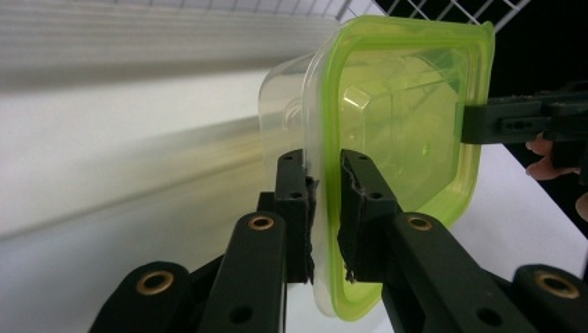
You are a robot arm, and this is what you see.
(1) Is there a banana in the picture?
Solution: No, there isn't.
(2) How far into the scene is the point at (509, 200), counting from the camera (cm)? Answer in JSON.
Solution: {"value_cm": 35.6}
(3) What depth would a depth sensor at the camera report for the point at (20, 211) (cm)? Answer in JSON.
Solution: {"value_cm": 13.2}
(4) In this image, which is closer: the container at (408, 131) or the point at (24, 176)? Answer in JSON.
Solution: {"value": "point at (24, 176)"}
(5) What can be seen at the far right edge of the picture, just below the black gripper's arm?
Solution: Part of a person's hand
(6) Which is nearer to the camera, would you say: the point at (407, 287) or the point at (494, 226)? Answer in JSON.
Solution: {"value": "point at (407, 287)"}
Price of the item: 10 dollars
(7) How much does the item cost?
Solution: 10 dollars
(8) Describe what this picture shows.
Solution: A black gripper is holding the edge of a clear plastic container with a green lid, with a second black gripper and part of a hand at the right and white surfaces behind.
